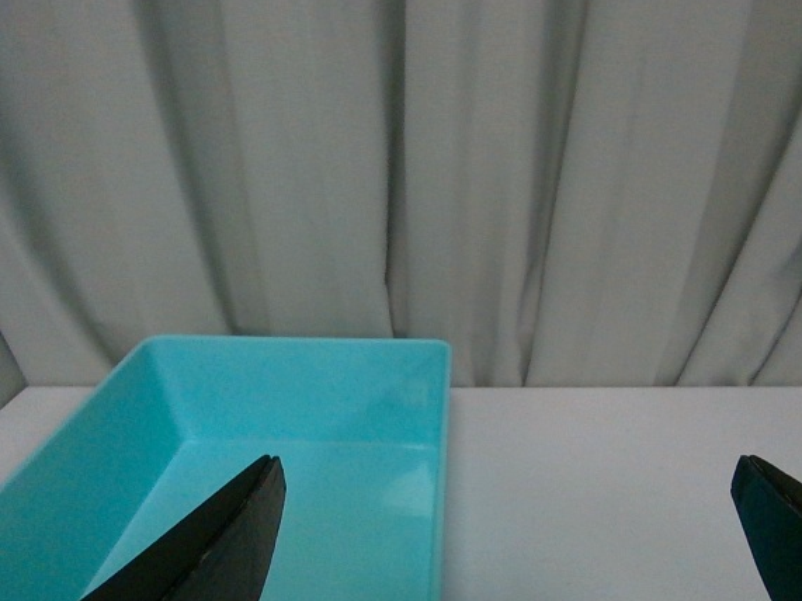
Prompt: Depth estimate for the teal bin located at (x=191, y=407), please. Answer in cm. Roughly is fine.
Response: About 47 centimetres

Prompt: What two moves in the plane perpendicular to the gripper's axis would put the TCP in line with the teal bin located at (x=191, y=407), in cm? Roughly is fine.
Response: Left 22 centimetres, then down 21 centimetres

